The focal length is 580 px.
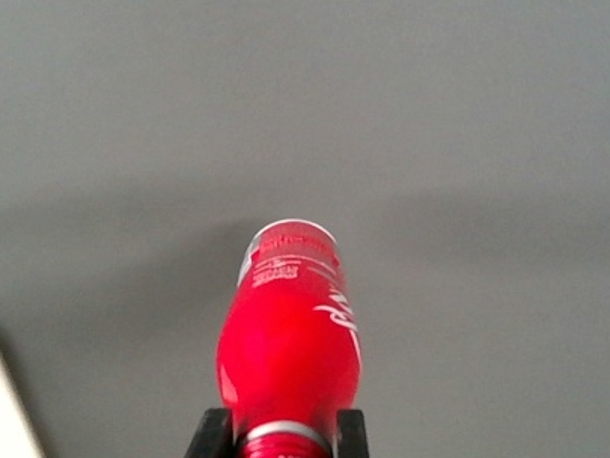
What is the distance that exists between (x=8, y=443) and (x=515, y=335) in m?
0.399

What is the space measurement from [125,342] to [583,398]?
0.357 m

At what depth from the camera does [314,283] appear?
0.203m

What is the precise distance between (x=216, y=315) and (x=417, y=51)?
22.7cm

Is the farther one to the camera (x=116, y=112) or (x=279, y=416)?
(x=116, y=112)

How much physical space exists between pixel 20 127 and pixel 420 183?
264mm

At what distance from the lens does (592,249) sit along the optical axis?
16.28 inches

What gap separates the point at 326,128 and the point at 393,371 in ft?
0.628

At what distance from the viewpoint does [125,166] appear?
38.4cm

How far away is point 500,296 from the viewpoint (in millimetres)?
423

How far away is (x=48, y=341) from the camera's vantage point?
422 mm

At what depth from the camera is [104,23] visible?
0.354 metres

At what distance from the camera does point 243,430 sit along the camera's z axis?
0.500 feet

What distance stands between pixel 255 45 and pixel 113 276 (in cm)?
18.6

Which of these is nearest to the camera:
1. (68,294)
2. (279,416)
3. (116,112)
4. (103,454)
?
(279,416)

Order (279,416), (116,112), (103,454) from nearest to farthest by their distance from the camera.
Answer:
(279,416) → (116,112) → (103,454)

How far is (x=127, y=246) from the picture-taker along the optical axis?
1.318ft

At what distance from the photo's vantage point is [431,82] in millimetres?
371

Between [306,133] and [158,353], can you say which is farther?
[158,353]

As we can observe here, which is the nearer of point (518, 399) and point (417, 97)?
point (417, 97)

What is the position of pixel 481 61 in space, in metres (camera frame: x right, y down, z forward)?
(0.112, -0.106, 0.368)

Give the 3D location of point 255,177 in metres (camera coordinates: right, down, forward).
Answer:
(-0.033, -0.034, 0.389)

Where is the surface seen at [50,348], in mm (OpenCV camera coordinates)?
(-187, 88, 424)
